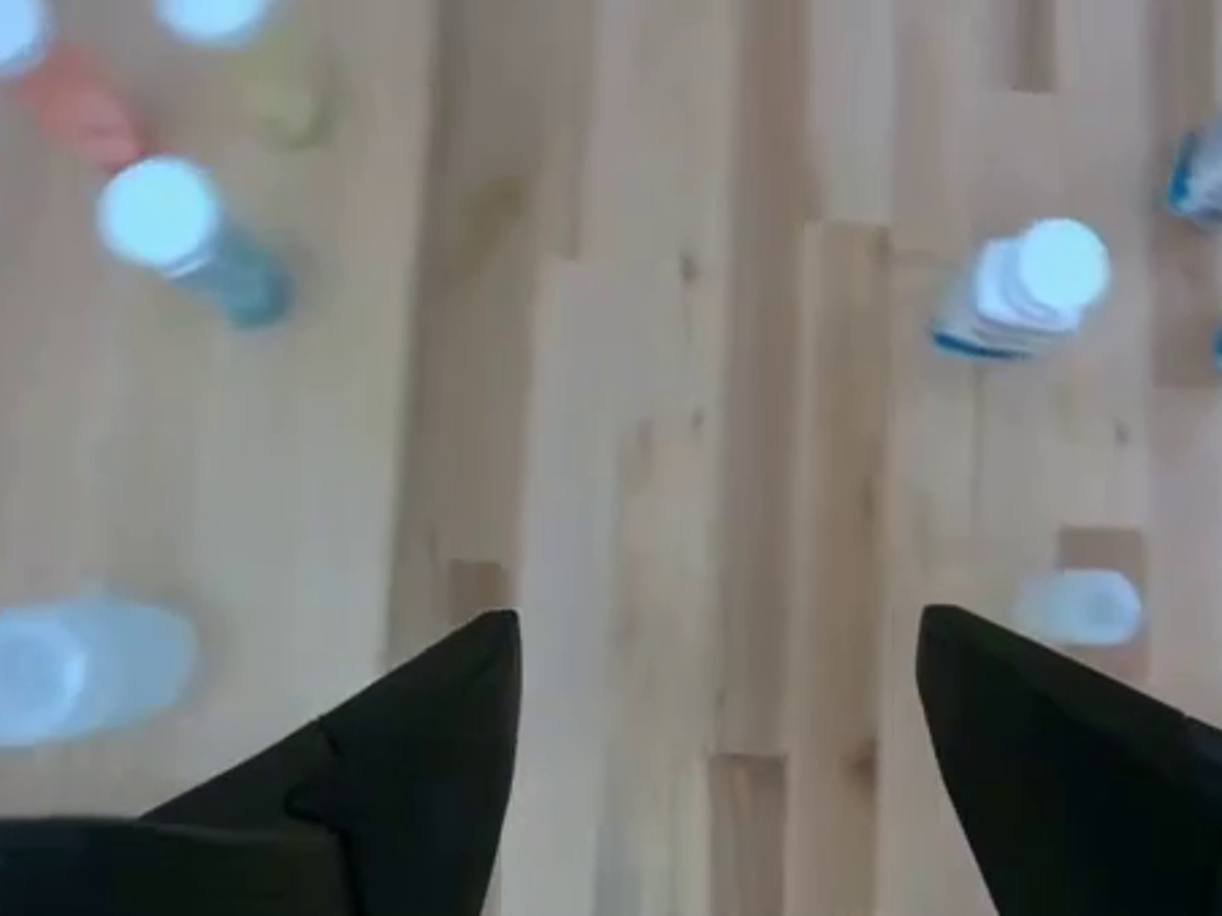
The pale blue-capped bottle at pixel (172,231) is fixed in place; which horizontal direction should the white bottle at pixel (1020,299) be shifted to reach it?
Left.
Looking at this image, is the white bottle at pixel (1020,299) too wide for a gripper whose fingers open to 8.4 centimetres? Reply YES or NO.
NO.
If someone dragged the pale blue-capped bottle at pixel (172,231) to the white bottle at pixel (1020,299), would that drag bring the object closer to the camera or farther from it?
Farther.
